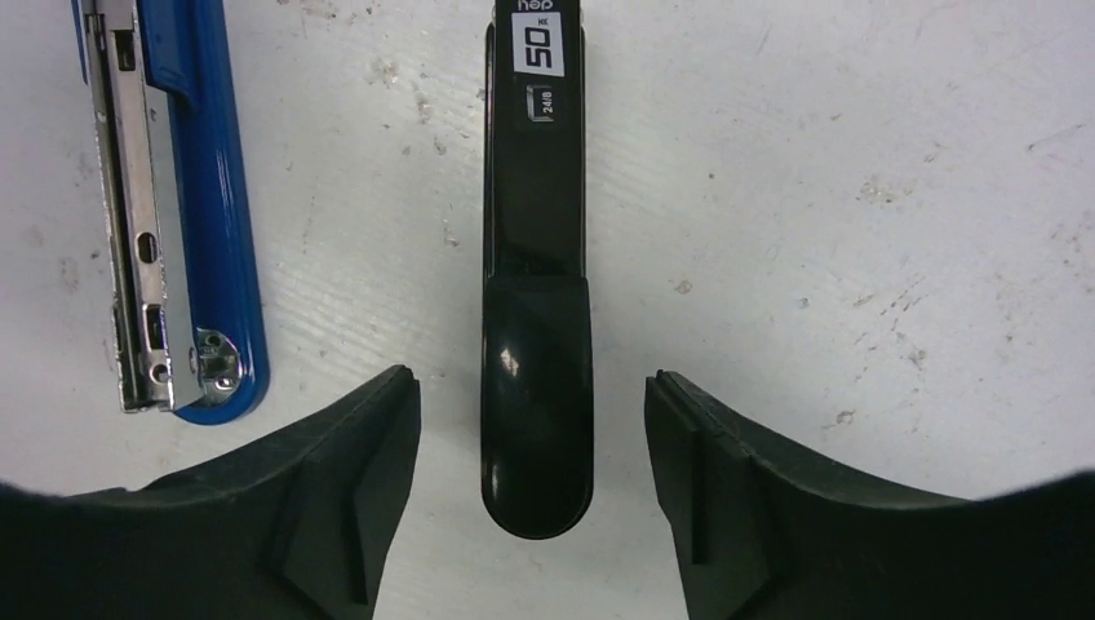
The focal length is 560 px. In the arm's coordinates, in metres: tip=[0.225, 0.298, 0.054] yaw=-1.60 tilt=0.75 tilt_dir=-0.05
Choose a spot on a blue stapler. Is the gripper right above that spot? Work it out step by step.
Blue stapler: at (154, 51)
Spot straight below the gripper: (532, 377)
Error right in the picture ≈ -0.107 m
Error up in the picture ≈ 0.090 m
Picture right, in the arm's axes = (cos(yaw), sin(yaw)) = (cos(-1.60), sin(-1.60)) = (-0.029, -1.000)
Picture up, in the arm's axes = (-sin(yaw), cos(yaw)) = (1.000, -0.029)
Move = error right × picture right + error up × picture up = -0.107 × (-0.029, -1.000) + 0.090 × (1.000, -0.029) = (0.093, 0.104) m
New position = tip + move = (0.225, 0.298) + (0.093, 0.104) = (0.318, 0.402) m
Distance to move = √(0.093² + 0.104²) = 0.140 m
Lined up (within 0.02 m)? 0.140 ≥ 0.02, so no
